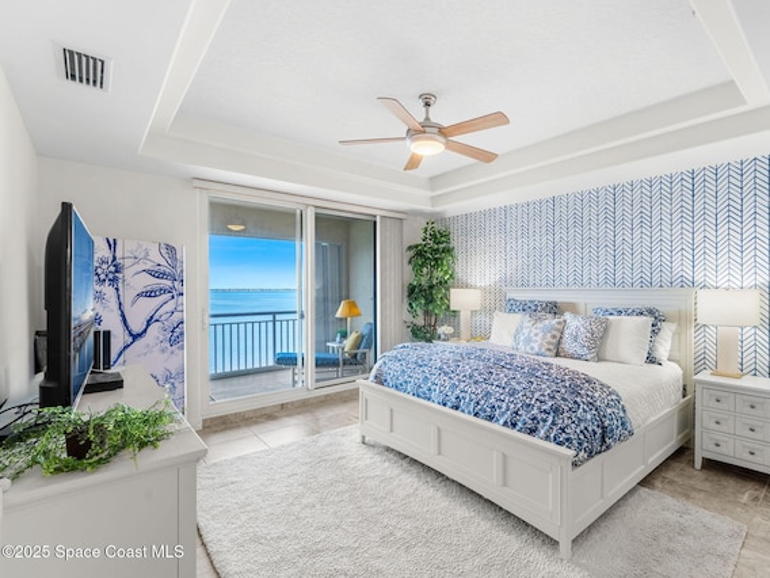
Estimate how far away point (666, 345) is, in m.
3.46
